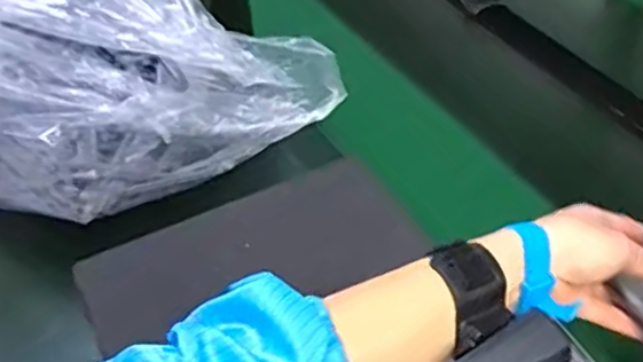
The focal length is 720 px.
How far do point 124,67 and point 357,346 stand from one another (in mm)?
367

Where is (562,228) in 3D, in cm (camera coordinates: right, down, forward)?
(15.2, 3.0, 43.8)

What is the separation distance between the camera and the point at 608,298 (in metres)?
0.487

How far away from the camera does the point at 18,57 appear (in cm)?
62.1

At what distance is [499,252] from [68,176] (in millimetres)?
347

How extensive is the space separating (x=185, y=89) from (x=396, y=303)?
12.11 inches

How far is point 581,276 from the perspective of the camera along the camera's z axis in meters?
0.431

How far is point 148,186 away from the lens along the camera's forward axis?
634 millimetres

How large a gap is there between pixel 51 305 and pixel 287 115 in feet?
0.856

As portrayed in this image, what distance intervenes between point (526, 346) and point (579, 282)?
0.078m

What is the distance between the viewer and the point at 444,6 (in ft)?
2.942

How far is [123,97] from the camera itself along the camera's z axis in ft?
1.993

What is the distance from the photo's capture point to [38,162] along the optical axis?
0.593 metres

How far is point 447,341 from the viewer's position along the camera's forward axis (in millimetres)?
390

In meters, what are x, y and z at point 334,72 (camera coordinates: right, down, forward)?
(0.013, -0.094, 0.643)

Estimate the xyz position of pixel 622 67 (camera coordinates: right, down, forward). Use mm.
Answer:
(543, -209, 1245)

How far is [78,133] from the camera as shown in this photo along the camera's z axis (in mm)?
603

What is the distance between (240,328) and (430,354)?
10.6 centimetres
